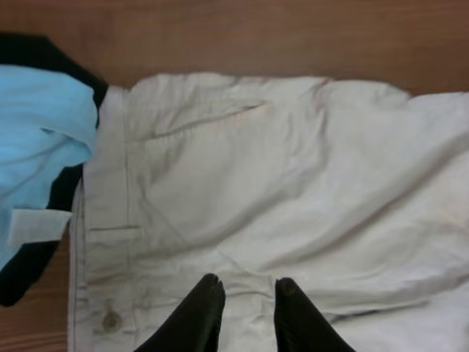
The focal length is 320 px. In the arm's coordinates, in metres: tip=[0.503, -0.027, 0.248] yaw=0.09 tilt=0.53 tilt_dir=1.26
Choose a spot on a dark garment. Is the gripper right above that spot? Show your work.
Dark garment: at (8, 48)
Spot straight below the gripper: (196, 213)
Gap right in the picture ≈ -0.150 m
Gap up in the picture ≈ 0.134 m
Picture right, in the arm's axes = (cos(yaw), sin(yaw)) = (cos(0.09), sin(0.09)) = (0.996, 0.090)
Picture up, in the arm's axes = (-sin(yaw), cos(yaw)) = (-0.090, 0.996)
Move = gap right × picture right + gap up × picture up = -0.150 × (0.996, 0.090) + 0.134 × (-0.090, 0.996) = (-0.161, 0.120) m
New position = tip + move = (0.503, -0.027) + (-0.161, 0.120) = (0.342, 0.093) m
Distance to move = √((-0.161)² + 0.120²) = 0.201 m
Lined up (within 0.02 m)? 0.201 ≥ 0.02, so no
